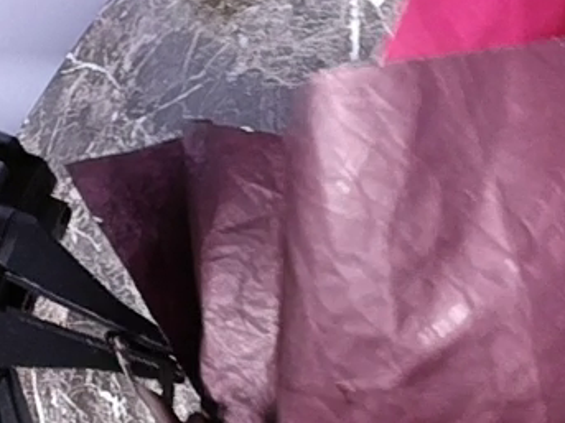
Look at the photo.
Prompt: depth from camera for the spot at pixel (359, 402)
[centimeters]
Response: About 8.2 cm

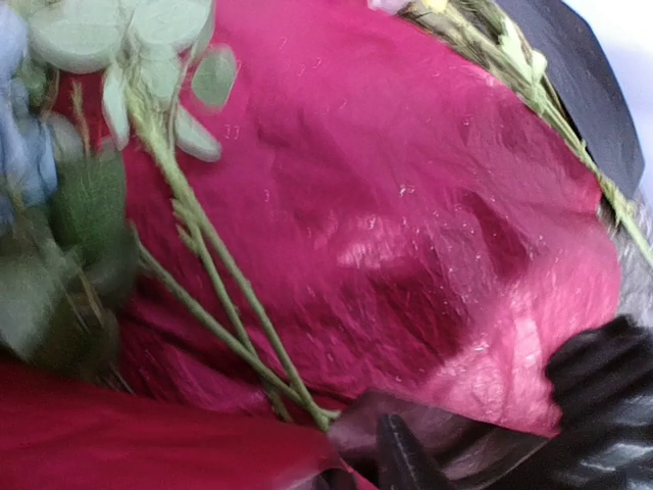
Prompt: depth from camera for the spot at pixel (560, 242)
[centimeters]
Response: About 26.0 cm

